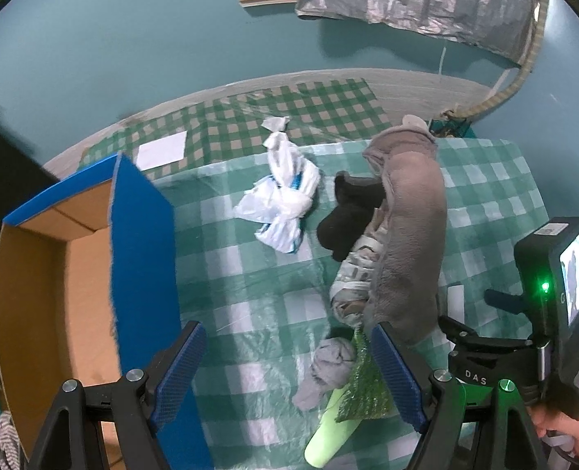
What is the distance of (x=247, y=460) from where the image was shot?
0.173 metres

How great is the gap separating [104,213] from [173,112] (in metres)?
0.674

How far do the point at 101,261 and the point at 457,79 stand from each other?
1295 millimetres

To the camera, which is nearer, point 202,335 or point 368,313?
point 202,335

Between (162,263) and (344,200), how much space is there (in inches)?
7.16

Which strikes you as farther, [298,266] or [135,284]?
[298,266]

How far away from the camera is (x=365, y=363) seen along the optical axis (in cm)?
16.7

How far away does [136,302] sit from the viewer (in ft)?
0.493

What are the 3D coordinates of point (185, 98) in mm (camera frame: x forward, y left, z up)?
(723, 353, 477)

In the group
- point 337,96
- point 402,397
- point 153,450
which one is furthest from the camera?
point 337,96

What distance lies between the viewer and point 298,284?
23.5 centimetres

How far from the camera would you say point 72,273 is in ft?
0.784

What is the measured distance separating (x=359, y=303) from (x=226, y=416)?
0.549 ft

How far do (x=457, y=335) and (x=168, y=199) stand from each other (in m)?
0.323

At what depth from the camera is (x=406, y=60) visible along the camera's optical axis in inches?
27.08

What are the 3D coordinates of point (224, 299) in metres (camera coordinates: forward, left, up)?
(0.230, 0.063, -0.061)

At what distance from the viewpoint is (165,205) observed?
0.782 feet

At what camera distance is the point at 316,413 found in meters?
0.192

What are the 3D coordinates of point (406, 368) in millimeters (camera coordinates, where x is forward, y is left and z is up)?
(77, -44, -49)

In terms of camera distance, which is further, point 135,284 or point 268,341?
point 268,341

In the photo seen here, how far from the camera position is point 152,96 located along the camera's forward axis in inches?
26.49

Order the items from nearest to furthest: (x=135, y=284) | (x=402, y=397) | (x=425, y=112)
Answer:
1. (x=402, y=397)
2. (x=135, y=284)
3. (x=425, y=112)

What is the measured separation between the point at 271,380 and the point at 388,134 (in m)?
0.252
